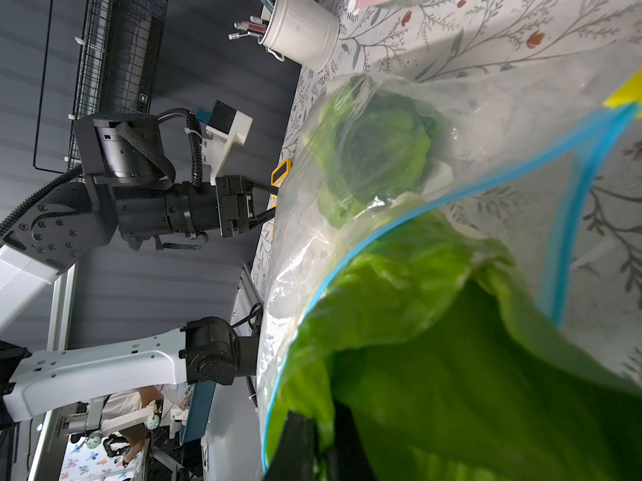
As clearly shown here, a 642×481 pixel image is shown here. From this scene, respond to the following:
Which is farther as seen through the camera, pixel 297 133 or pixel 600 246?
pixel 297 133

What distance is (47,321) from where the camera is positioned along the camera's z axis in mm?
583

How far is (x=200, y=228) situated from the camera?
1.047ft

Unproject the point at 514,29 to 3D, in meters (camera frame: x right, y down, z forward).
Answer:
(0.151, -0.154, 0.206)

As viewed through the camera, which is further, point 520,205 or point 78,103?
point 78,103

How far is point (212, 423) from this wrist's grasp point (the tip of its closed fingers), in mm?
898

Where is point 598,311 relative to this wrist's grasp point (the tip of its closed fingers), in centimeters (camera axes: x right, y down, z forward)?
(15.0, -1.3, 5.0)

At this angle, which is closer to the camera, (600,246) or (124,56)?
(600,246)

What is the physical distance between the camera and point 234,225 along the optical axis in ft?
1.06

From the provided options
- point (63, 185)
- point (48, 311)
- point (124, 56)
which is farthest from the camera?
point (48, 311)

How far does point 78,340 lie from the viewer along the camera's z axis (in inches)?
24.91

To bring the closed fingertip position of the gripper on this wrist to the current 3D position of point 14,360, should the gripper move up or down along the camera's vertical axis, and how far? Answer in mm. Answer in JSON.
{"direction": "down", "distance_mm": 94}

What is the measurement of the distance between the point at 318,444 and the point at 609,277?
0.584 ft

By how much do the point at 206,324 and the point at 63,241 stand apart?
230mm

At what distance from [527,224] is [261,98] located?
0.63 metres

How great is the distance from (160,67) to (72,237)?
43.0cm

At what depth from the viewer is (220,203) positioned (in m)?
0.30

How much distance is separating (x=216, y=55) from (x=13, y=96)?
0.35 metres

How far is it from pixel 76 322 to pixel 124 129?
58.7cm

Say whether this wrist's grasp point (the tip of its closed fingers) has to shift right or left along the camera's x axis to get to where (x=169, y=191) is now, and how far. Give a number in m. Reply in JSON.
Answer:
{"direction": "left", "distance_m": 0.171}

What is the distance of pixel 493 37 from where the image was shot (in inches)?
8.64

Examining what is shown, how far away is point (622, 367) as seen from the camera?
136mm

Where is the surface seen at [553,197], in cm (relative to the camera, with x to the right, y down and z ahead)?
(14.9, -2.6, 17.1)

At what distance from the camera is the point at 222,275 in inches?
29.19

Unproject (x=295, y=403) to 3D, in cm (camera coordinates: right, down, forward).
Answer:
(-0.7, 4.1, 7.4)

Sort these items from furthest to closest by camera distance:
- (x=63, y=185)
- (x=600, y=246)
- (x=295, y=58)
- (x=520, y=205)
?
(x=295, y=58), (x=63, y=185), (x=520, y=205), (x=600, y=246)

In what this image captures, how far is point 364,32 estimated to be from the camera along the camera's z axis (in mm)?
390
